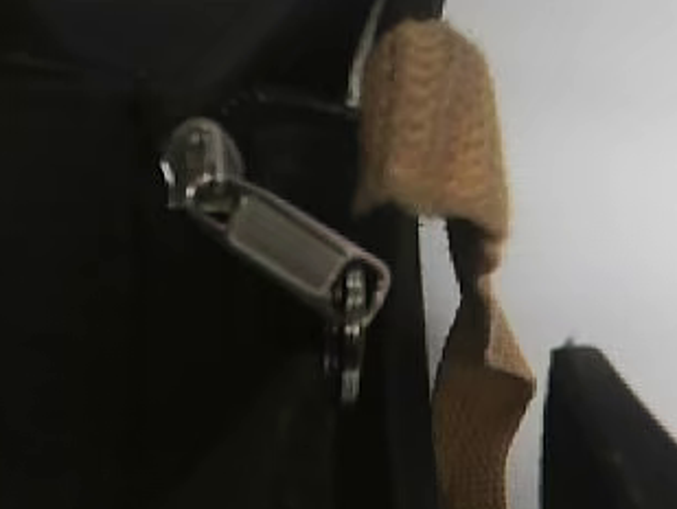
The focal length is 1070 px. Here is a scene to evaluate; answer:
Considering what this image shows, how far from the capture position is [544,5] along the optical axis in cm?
35.0

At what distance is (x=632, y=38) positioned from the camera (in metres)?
0.35

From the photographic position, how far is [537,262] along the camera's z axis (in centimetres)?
33.8

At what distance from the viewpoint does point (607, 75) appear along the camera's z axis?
348 millimetres
